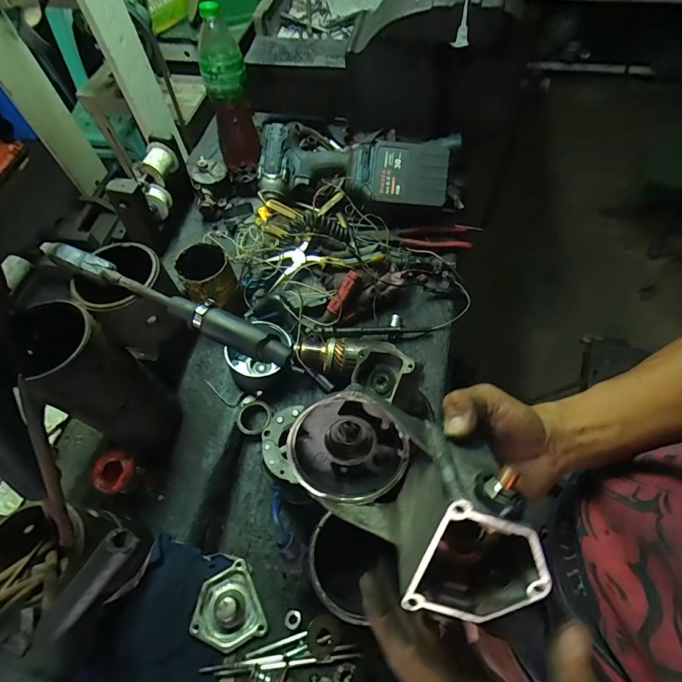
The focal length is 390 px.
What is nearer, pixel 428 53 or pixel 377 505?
pixel 377 505

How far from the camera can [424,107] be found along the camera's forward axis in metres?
0.772

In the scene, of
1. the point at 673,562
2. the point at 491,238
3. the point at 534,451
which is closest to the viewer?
the point at 673,562

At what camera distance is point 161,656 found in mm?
422

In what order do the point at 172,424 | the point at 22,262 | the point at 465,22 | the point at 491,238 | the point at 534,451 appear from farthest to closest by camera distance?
the point at 491,238, the point at 465,22, the point at 172,424, the point at 22,262, the point at 534,451

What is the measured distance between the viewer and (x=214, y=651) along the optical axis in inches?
16.93

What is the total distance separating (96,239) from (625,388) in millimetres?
1032

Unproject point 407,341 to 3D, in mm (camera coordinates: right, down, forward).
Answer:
(107, 0, 631)

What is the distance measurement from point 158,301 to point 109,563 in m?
0.230

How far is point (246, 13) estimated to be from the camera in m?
1.231

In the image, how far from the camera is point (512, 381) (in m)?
1.673

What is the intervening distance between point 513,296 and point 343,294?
1473 mm

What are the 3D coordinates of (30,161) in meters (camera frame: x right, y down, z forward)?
(-0.822, -0.475, 1.044)

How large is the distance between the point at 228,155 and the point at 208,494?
25.93 inches

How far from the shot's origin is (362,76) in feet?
2.414

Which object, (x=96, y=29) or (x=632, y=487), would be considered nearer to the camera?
(x=632, y=487)

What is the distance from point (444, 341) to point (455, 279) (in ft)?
0.407

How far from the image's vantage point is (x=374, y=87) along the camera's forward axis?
0.748 meters

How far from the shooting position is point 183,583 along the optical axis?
46.1 cm

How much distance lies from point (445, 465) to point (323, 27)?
4.081 feet

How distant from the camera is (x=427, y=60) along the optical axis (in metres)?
0.669

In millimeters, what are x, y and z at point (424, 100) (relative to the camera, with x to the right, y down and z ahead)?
(160, -462, 759)

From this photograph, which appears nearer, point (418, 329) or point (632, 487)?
point (632, 487)
